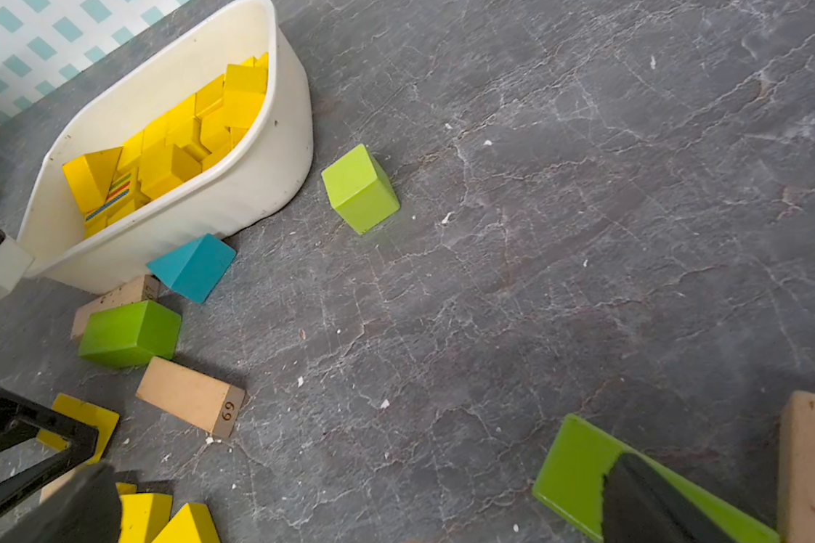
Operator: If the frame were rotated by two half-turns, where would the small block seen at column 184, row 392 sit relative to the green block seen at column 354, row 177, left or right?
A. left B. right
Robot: A
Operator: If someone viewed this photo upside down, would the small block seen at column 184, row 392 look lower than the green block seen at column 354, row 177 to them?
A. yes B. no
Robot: B
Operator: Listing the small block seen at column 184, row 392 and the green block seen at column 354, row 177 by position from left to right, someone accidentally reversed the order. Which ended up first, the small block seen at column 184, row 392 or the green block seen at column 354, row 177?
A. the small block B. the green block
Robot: B
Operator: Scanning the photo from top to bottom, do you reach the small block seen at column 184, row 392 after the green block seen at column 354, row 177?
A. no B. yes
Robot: B
